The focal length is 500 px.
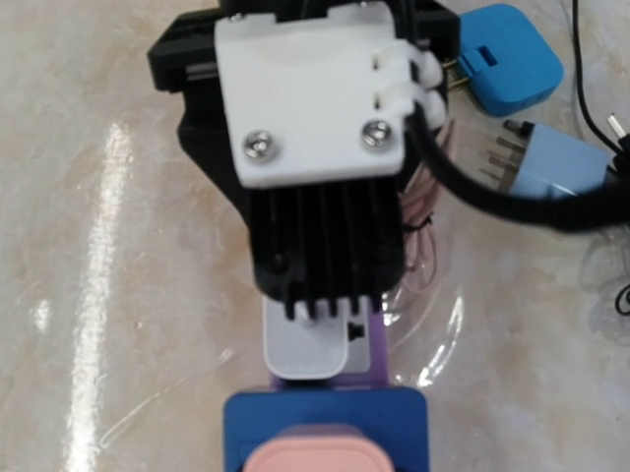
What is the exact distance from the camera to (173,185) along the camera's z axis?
25.5 centimetres

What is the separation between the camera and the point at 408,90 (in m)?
0.108

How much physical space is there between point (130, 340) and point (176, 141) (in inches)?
4.22

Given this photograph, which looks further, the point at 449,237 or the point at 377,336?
the point at 449,237

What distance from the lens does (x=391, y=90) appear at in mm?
110

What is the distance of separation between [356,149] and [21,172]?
228 millimetres

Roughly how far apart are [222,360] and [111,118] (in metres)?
0.147

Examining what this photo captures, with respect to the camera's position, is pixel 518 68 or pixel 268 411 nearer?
pixel 268 411

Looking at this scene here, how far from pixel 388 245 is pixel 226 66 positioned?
59mm

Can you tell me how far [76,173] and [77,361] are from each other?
0.100 m

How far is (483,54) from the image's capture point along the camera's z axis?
27.3 centimetres

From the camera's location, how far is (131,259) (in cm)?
24.2

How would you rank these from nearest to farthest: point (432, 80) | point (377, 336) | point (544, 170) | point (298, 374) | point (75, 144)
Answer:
1. point (432, 80)
2. point (298, 374)
3. point (377, 336)
4. point (544, 170)
5. point (75, 144)

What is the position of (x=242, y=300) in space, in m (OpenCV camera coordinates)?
(-0.032, 0.031, 0.238)

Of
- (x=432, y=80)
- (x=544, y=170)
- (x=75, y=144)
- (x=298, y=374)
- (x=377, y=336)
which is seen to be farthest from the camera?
(x=75, y=144)

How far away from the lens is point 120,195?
25.2 cm

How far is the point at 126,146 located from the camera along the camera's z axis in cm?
26.1

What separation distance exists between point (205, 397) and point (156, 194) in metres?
0.106

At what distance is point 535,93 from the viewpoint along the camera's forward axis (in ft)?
0.855

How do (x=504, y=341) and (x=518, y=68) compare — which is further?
(x=518, y=68)

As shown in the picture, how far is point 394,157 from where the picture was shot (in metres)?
0.103

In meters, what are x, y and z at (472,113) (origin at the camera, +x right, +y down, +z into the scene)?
(0.092, -0.069, 0.272)

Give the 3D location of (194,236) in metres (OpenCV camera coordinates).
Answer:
(-0.058, 0.000, 0.247)
